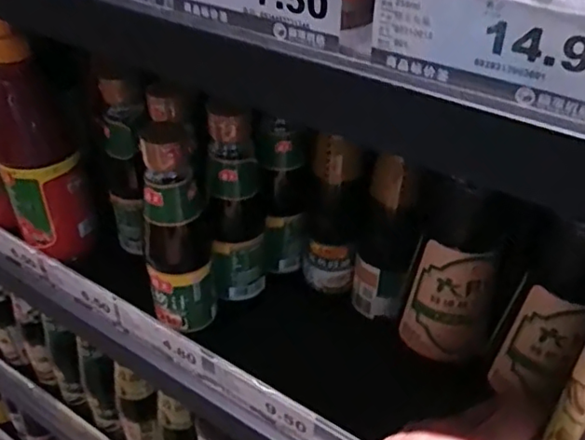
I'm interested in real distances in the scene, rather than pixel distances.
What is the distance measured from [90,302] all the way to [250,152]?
0.688 feet

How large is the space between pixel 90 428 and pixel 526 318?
57.9 cm

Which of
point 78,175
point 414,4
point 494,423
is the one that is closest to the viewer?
point 414,4

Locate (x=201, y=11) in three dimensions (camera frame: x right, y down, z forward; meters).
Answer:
(-0.042, -0.095, 0.273)

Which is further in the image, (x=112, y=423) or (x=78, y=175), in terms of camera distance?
(x=112, y=423)

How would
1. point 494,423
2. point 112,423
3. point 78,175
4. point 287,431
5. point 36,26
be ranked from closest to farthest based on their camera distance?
point 494,423
point 36,26
point 287,431
point 78,175
point 112,423

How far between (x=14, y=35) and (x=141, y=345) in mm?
268

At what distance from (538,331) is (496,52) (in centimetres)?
23.7

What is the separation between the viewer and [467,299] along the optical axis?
417 millimetres

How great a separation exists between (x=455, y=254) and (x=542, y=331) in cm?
7.2

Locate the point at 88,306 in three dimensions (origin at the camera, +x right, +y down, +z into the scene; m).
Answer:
(-0.184, 0.078, 0.536)

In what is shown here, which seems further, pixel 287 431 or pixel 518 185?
pixel 287 431

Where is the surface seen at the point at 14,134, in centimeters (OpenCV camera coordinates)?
(-25.5, -7.8, 54.5)

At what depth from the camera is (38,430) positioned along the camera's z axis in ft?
3.327

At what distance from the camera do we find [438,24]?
0.212 m

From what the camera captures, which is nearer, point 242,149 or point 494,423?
point 494,423

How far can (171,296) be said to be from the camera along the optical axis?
0.465 meters

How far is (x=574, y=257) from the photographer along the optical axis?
361 millimetres

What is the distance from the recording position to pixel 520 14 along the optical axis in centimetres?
19.4

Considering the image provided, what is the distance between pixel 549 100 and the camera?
204 millimetres

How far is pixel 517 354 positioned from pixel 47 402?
62.0 cm

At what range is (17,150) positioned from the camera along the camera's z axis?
1.847 feet

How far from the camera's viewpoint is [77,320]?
1.851 ft
